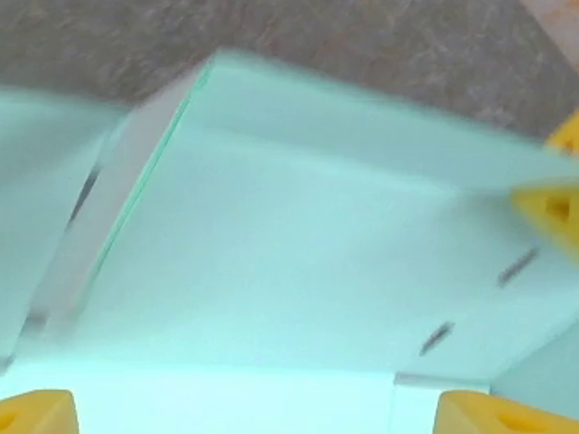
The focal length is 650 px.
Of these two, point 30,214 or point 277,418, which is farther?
point 277,418

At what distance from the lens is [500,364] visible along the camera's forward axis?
0.903ft

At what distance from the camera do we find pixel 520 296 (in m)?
0.23

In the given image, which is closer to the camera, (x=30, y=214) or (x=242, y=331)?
(x=30, y=214)

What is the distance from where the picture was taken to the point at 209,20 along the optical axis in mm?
369

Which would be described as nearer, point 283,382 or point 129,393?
point 129,393

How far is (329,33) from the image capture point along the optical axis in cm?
42.7

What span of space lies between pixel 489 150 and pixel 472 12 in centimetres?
45.1

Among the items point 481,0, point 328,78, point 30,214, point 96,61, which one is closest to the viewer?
point 30,214

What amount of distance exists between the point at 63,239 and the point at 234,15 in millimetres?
268

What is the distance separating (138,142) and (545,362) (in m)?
0.21

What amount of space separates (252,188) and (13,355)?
3.52 inches

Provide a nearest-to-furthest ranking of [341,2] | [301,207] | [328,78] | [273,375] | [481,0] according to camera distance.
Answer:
[301,207] → [273,375] → [328,78] → [341,2] → [481,0]

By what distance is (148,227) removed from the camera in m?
0.15

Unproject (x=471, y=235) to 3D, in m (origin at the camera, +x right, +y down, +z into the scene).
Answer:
(0.052, 0.005, 0.192)

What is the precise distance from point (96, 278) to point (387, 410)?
149mm

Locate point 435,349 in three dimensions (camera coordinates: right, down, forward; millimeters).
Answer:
(55, 50, 253)

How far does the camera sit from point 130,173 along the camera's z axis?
13.1cm

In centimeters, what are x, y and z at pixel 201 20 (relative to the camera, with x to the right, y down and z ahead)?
(-5.1, -11.4, 36.6)

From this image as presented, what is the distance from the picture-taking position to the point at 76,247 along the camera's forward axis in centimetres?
15.0

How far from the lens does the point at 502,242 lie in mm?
200

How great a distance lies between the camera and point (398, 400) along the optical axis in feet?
0.88

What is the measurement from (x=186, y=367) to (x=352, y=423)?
0.255 ft
